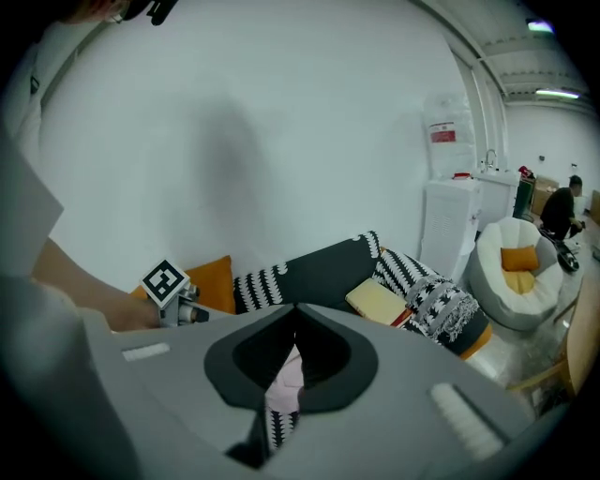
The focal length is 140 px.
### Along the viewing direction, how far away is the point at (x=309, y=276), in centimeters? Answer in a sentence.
In camera coordinates, the point at (x=309, y=276) has a depth of 67.4 centimeters.

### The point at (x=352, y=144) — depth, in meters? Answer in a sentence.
The range from the camera to the point at (x=352, y=144) is 0.555 meters.

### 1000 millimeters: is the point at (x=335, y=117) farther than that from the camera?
no

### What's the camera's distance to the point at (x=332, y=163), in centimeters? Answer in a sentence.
In camera coordinates, the point at (x=332, y=163) has a depth of 57.4 centimeters.

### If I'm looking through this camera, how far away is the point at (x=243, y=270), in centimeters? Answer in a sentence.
The depth of the point at (x=243, y=270) is 67.3 centimeters.

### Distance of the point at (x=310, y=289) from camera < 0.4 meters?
no

